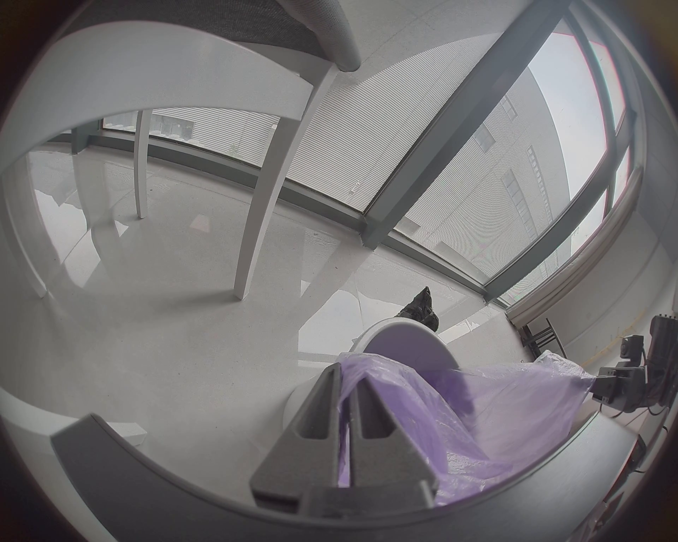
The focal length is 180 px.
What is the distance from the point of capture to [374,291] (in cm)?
58.9

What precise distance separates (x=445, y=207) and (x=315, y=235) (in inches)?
25.92

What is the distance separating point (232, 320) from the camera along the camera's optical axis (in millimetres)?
313

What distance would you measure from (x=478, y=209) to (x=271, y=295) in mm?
1057

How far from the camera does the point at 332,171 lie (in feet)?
2.146

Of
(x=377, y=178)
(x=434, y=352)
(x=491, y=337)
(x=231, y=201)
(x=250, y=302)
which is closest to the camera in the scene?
(x=434, y=352)

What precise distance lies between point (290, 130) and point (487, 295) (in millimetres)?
1817

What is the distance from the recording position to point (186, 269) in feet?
1.020

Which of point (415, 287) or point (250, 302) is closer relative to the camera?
point (250, 302)

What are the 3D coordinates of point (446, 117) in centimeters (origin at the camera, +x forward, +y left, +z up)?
(45.4, -36.7, 53.0)

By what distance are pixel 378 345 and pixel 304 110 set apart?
243 mm

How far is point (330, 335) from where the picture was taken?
0.410 meters

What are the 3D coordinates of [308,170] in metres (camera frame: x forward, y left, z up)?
(0.639, 0.121, 0.386)

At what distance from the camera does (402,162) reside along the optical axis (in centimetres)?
62.3

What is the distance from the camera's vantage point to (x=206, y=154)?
491 millimetres

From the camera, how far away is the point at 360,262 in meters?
0.649

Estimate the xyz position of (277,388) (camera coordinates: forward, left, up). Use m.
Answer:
(0.284, 0.111, -0.210)

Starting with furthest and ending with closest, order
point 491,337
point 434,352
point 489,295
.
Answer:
point 489,295 → point 491,337 → point 434,352

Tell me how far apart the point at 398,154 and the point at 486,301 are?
147.0cm

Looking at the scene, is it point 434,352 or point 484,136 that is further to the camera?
point 484,136

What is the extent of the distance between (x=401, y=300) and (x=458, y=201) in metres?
0.591

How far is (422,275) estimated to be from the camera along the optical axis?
2.877ft

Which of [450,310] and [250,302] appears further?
[450,310]
